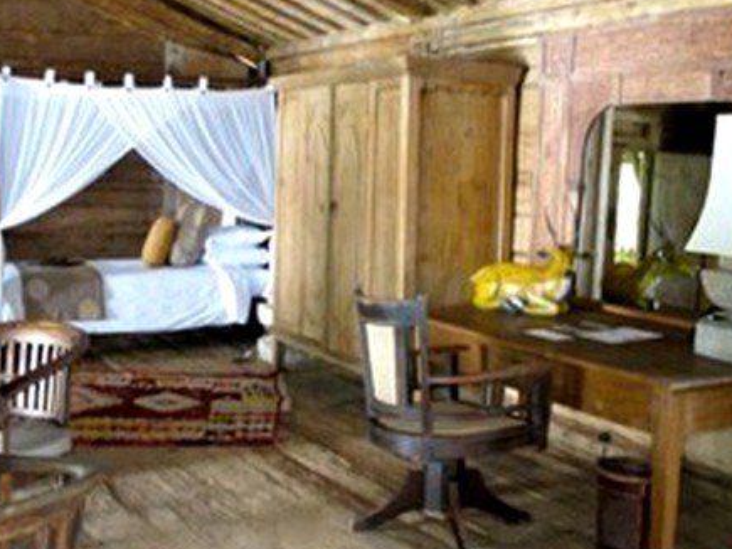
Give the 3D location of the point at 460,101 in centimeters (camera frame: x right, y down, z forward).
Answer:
(47, -87, 471)

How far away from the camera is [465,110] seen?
4.72 m

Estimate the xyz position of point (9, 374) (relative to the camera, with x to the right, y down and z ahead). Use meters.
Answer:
(-1.17, 0.33, 3.00)

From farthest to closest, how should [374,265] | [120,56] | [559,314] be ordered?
[120,56]
[374,265]
[559,314]

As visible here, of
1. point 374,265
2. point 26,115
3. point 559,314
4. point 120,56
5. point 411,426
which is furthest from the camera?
point 120,56

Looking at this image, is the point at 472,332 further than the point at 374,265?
No

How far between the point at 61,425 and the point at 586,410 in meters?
1.81

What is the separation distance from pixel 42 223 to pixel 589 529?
5.01 m

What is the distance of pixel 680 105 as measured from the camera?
3.99 meters

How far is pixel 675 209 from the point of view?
404cm

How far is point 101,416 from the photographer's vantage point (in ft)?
15.7

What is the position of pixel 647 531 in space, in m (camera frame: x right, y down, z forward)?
(0.94, 0.86, 3.26)

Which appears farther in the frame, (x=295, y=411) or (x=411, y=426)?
(x=295, y=411)

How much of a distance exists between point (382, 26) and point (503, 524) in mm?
3399

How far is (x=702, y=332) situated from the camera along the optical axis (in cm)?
343

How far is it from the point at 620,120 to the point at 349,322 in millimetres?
1791

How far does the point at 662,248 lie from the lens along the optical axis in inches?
162

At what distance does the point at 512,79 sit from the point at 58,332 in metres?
2.71

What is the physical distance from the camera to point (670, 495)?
3.13 meters

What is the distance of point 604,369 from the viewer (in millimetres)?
3220

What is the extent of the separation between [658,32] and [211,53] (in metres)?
4.37

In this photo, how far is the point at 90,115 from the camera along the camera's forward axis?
622 centimetres

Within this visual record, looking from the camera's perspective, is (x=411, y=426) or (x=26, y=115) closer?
(x=411, y=426)
